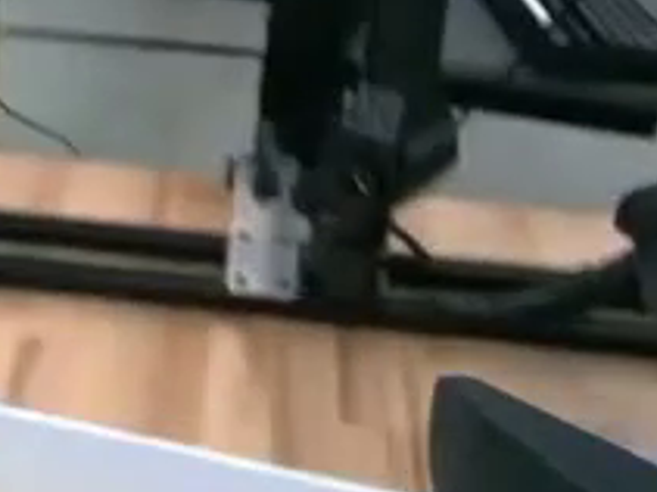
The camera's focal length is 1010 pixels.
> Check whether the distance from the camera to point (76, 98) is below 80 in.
Nope
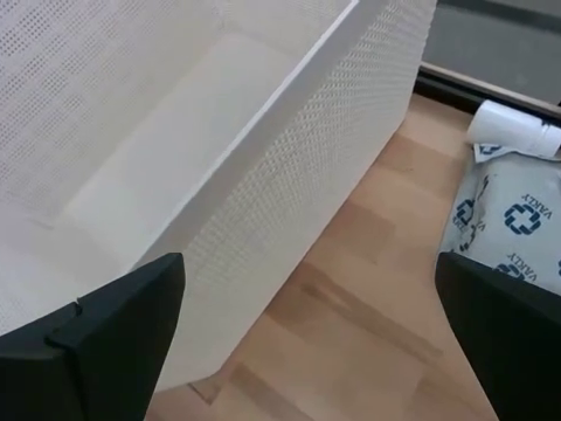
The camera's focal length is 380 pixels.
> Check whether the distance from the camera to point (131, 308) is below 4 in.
Yep
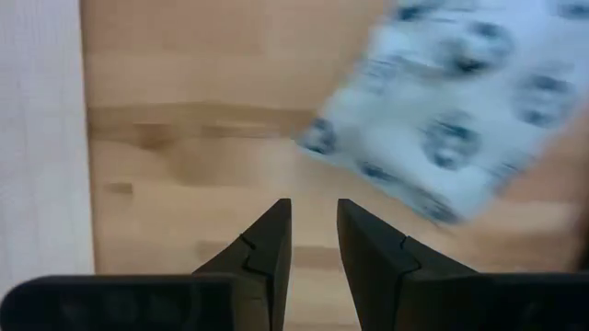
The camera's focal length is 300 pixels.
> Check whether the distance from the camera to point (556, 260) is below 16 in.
Yep
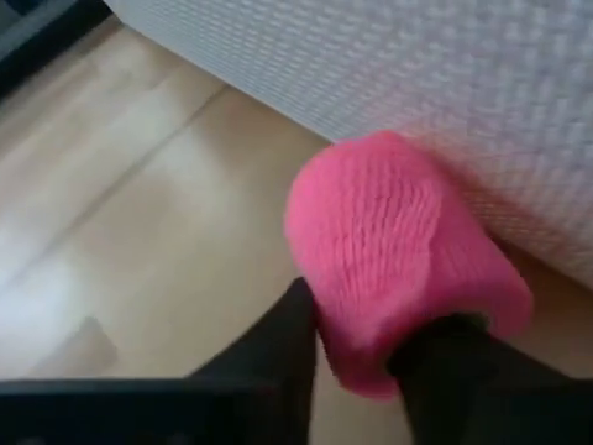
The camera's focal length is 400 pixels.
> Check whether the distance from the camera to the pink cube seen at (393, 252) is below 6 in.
Yep
